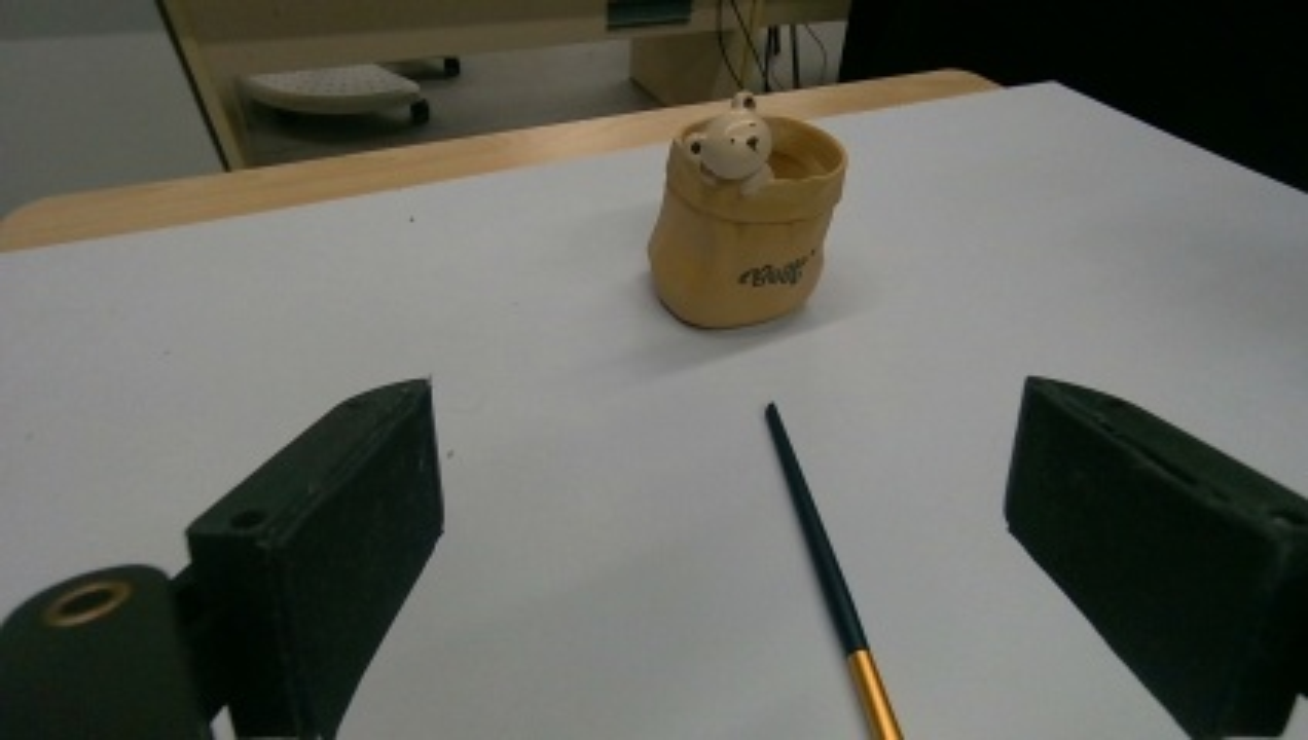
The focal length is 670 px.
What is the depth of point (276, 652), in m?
0.061
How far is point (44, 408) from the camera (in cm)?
26.0
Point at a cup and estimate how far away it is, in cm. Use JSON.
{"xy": [748, 223], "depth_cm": 28.1}
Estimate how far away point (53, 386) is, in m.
0.268
